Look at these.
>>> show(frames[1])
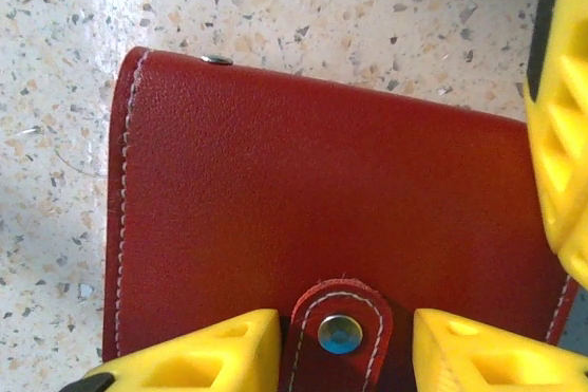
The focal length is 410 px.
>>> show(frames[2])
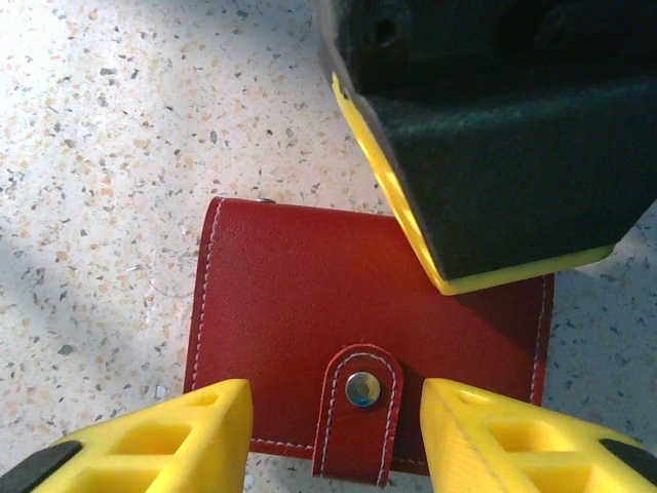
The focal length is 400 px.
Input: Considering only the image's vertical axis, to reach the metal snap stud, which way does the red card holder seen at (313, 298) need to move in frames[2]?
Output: down
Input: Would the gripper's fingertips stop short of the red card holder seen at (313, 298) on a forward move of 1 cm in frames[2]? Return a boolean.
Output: true
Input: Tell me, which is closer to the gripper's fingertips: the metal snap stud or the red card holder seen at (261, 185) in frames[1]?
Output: the metal snap stud
